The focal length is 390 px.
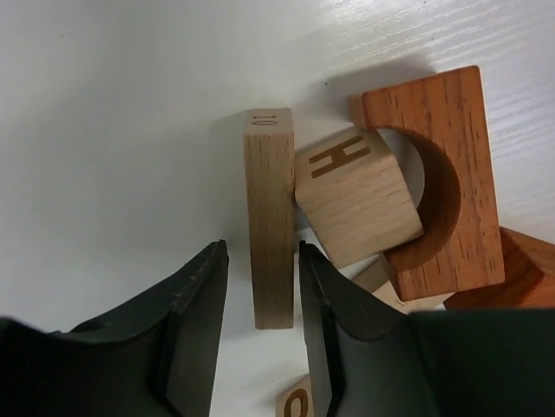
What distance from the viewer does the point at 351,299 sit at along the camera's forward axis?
8.8 centimetres

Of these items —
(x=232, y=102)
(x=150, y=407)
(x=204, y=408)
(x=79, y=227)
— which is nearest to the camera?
(x=150, y=407)

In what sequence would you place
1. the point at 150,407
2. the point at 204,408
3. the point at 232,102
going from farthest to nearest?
the point at 232,102
the point at 204,408
the point at 150,407

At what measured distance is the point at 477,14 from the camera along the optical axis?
0.113 meters

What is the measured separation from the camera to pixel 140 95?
124mm

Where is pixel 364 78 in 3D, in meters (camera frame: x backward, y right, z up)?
(-0.122, 0.027, 0.041)

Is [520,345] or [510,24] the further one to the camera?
[510,24]

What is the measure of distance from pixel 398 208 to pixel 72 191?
0.113m

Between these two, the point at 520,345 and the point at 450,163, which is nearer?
the point at 520,345

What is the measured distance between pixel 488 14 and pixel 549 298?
0.094 metres

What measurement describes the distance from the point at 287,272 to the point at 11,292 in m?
0.122

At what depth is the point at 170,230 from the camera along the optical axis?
15.0 centimetres

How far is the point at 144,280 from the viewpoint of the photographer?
16.3cm

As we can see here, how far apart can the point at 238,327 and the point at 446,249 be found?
10.2cm

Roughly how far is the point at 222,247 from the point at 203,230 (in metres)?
0.017

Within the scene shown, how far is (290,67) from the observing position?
12.0 centimetres

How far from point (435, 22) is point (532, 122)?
0.049 metres

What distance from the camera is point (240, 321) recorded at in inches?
6.88

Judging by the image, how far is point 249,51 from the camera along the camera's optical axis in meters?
0.118

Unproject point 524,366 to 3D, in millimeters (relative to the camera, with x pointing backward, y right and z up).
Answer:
(-31, 20, -12)

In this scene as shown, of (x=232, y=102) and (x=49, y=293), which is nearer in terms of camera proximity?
(x=232, y=102)

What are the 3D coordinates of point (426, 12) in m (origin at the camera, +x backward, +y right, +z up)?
(-0.113, 0.043, 0.057)

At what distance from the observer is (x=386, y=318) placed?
2.98 inches
